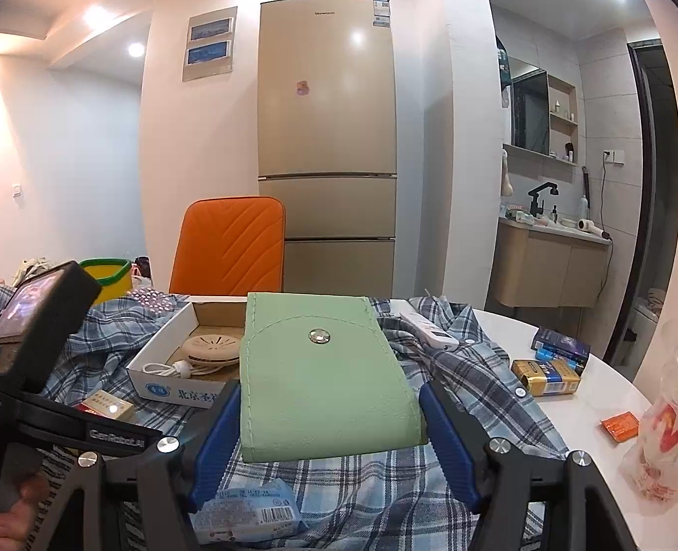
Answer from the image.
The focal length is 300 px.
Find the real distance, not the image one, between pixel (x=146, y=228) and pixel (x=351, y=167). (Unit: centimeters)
Roughly 139.3 centimeters

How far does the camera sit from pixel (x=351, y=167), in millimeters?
Roughly 1077 millimeters

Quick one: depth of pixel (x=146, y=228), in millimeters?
Roughly 1639 millimeters

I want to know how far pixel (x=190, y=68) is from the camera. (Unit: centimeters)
Roughly 133.8 centimeters

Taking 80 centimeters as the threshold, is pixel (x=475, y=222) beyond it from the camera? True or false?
True

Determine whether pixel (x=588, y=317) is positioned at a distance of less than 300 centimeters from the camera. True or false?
True

